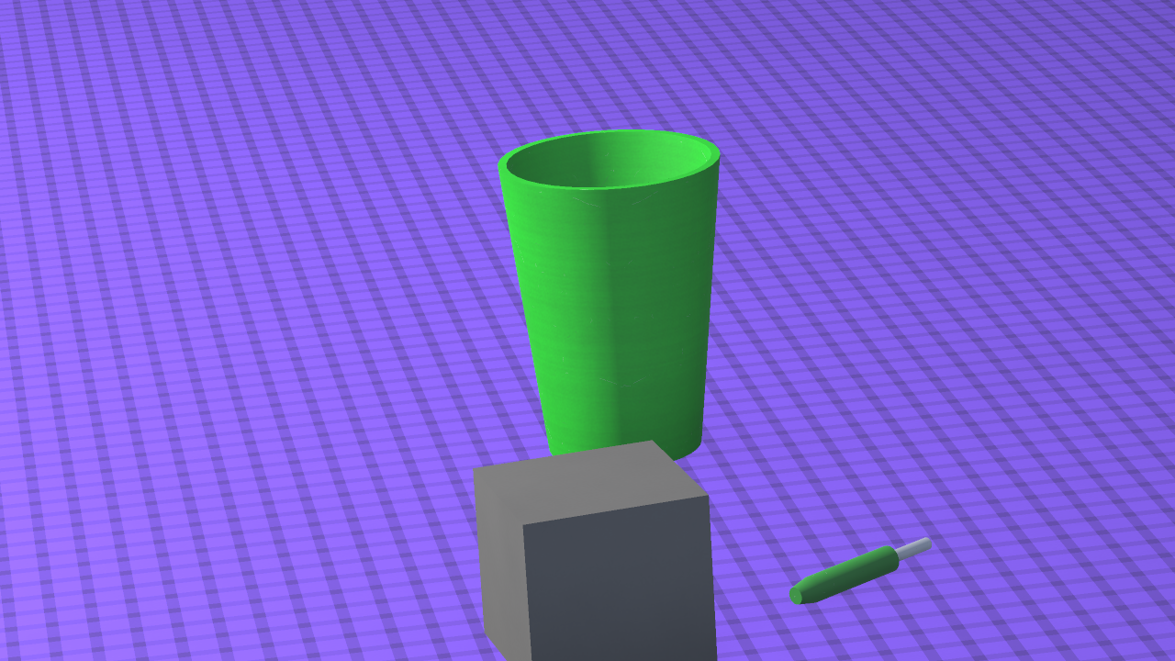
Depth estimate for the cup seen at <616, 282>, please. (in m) 1.42 meters
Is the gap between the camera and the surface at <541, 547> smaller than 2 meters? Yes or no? yes
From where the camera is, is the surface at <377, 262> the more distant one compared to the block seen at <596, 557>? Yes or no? yes
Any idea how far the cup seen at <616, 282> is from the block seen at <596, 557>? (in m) 0.18 meters
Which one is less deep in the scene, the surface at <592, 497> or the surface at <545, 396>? the surface at <592, 497>
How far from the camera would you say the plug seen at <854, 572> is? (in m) 1.33 meters
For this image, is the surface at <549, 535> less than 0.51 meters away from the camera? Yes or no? no
